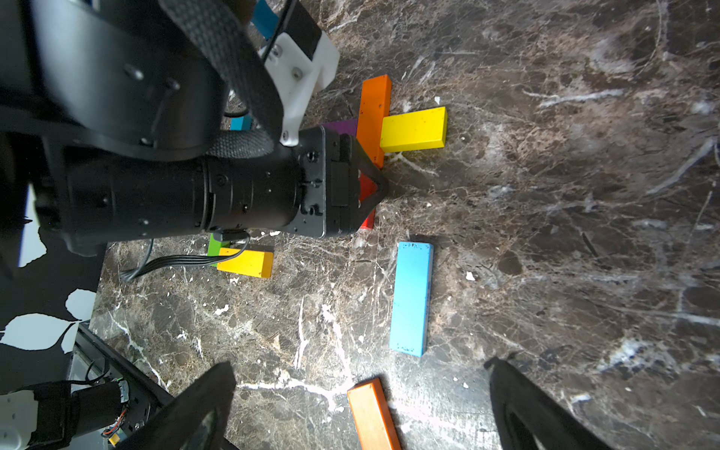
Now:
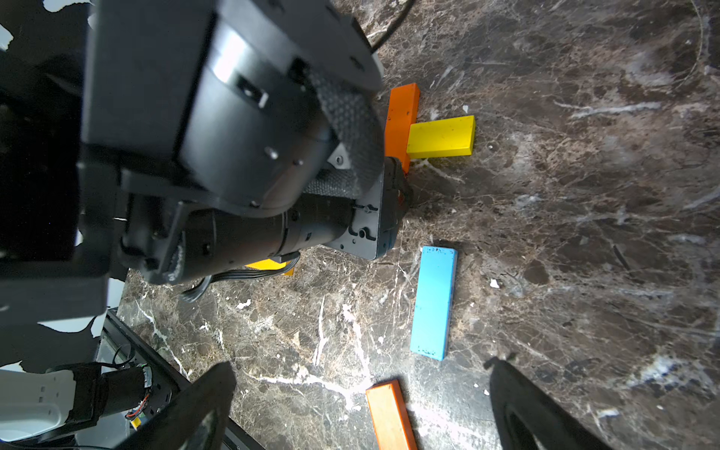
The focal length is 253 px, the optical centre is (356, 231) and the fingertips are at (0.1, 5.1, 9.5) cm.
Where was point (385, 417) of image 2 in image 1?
[367, 416]
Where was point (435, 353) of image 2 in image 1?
[414, 349]
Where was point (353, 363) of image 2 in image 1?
[334, 364]
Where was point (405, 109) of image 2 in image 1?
[377, 102]
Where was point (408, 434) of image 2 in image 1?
[391, 432]
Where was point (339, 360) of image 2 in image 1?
[320, 361]
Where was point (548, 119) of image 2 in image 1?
[517, 108]
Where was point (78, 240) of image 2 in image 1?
out of view
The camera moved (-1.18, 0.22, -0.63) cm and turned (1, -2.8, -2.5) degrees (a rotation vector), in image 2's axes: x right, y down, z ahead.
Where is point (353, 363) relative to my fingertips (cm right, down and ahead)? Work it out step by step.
In image 1: (334, 364)
Lens distortion: small, but non-square pixels can throw off triangulation
Depth by eye: about 26.0 cm
Right of the camera: about -0.3 cm
Down from the camera: about 12.7 cm
Offset = (right, down, depth) - fingertips = (-0.3, 12.7, 26.0) - (0.1, 5.1, 9.5) = (-0.4, 7.6, 16.5) cm
Between the fingers? no
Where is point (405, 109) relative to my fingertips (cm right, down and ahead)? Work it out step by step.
In image 1: (377, 102)
Lens distortion: small
With the camera's turn undone = (377, 102) rotated by (-1, 2.8, 2.5) degrees = (395, 108)
Disparity in x = 395 - 405 = -10 px
Pixels from centre = 395 - 356 = 39 px
Depth = (focal length * move right - pixels from centre * move ahead) / disparity = (253 * (-1.18) - 39 * (-0.63)) / (-10) = (-298.54 - (-24.57)) / (-10) = -273.97 / (-10) = 27.4 cm
Right of the camera: about 5.3 cm
Down from the camera: about -12.3 cm
Offset = (right, down, depth) - fingertips = (5.3, -12.3, 27.4) - (0.1, 5.1, 9.5) = (5.2, -17.4, 17.9) cm
Between the fingers? no
